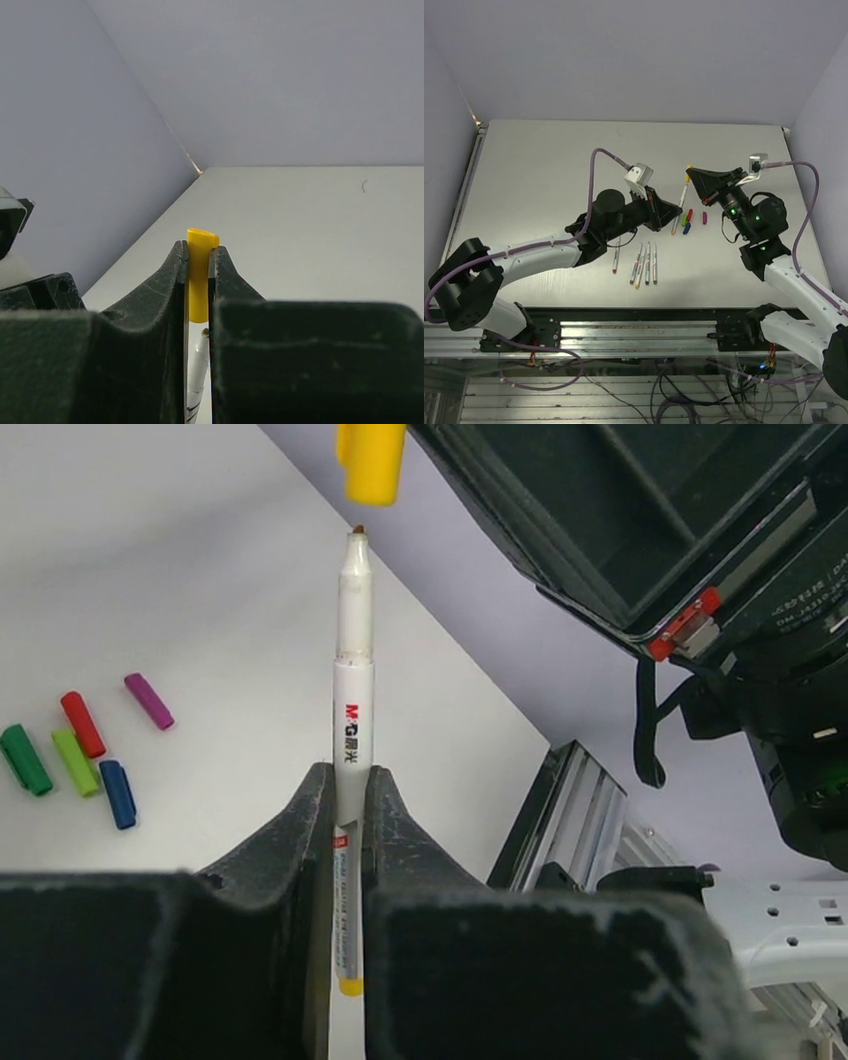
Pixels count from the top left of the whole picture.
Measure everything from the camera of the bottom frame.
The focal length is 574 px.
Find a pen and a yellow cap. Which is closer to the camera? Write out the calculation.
Pen: pixel (354, 675), depth ≈ 13.2 cm
Yellow cap: pixel (372, 424), depth ≈ 10.8 cm
Depths: 10.8 < 13.2
Closer: yellow cap
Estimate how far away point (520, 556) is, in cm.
15.2
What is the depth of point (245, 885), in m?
0.076
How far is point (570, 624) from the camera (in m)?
0.616
